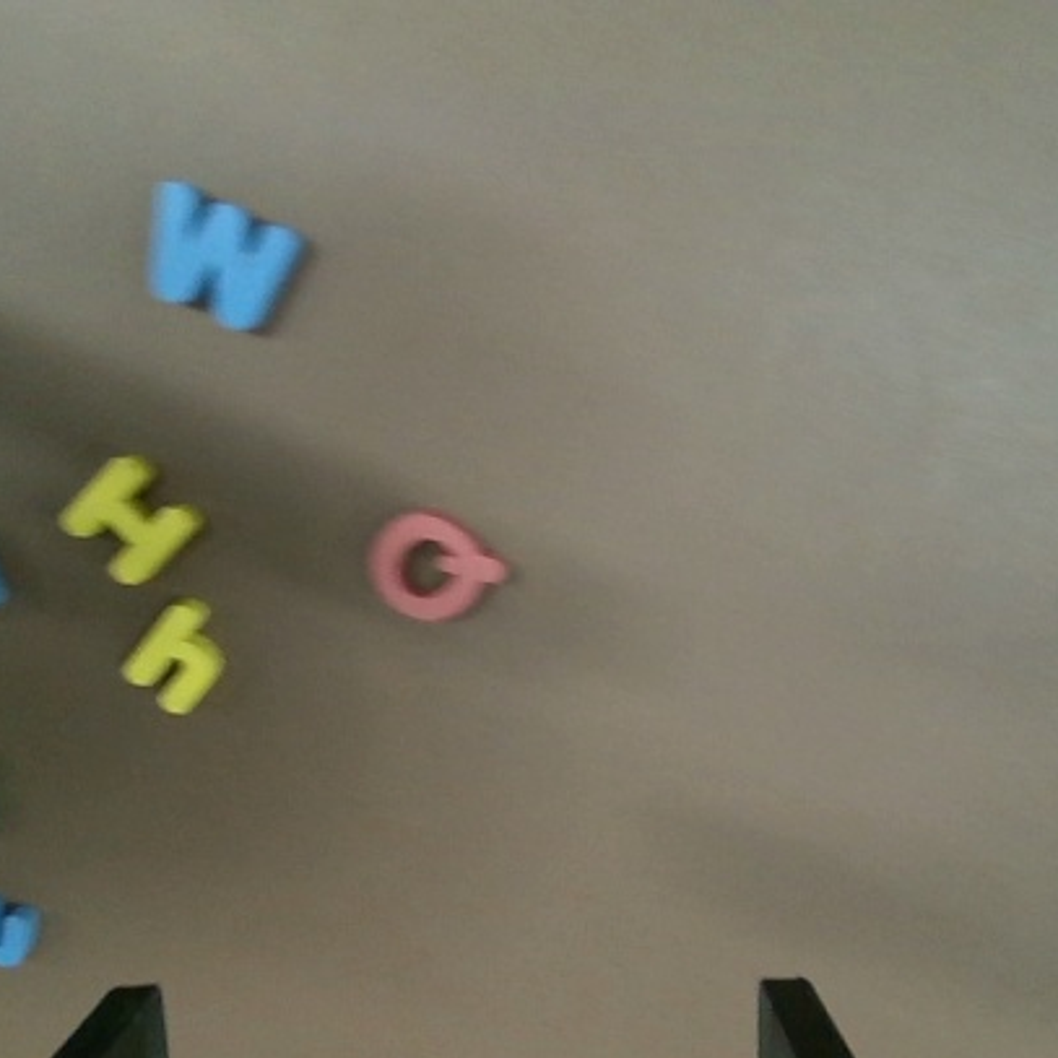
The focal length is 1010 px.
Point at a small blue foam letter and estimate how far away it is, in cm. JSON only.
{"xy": [227, 261], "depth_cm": 27.8}
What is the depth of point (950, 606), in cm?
29.8
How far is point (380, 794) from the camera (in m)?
0.336
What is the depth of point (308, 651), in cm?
32.2
